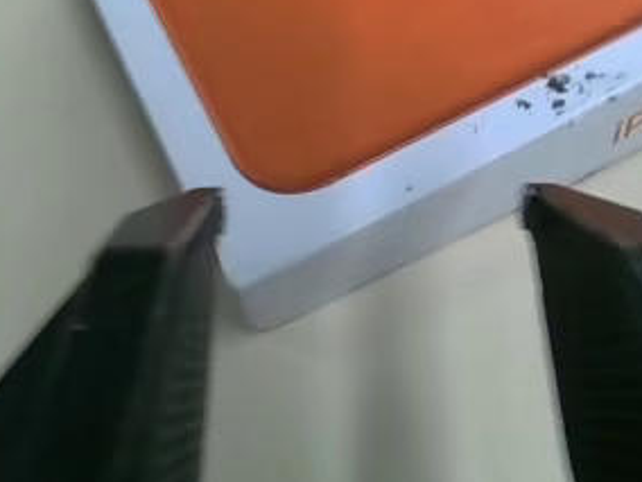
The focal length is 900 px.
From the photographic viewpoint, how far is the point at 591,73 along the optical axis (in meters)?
0.138

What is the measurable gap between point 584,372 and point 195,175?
0.073 meters

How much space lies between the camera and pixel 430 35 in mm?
142

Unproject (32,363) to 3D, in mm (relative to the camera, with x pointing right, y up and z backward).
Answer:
(-22, -9, -69)

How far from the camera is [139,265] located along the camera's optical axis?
7.7 centimetres

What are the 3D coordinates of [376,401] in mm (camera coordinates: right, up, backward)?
(9, -26, -149)

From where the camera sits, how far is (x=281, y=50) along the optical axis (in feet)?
0.474

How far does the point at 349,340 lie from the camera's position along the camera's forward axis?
0.154 m

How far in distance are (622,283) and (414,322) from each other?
0.082 m

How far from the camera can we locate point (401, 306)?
155 millimetres

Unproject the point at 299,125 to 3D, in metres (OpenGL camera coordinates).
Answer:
(-0.003, 0.018, -0.139)

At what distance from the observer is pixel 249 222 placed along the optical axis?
134 mm

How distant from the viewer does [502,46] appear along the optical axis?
0.140 meters

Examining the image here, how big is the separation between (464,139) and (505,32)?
0.020 metres

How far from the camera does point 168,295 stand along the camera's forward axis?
74 millimetres

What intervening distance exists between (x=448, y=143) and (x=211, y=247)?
5.6cm
